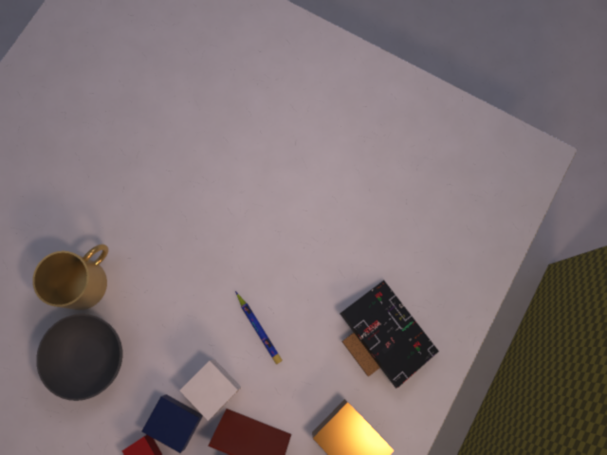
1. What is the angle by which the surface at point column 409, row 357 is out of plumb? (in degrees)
71°.
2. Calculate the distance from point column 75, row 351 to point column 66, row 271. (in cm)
13.6 centimetres.
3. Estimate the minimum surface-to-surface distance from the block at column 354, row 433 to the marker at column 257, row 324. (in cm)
11.6 centimetres.
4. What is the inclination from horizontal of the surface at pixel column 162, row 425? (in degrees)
0°.
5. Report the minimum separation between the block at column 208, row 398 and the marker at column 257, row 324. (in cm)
6.8 centimetres.
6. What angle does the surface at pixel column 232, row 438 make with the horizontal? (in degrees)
55°.
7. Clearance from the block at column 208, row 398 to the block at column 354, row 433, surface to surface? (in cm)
13.6 centimetres.
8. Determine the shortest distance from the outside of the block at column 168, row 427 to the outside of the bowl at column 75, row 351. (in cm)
7.7 centimetres.
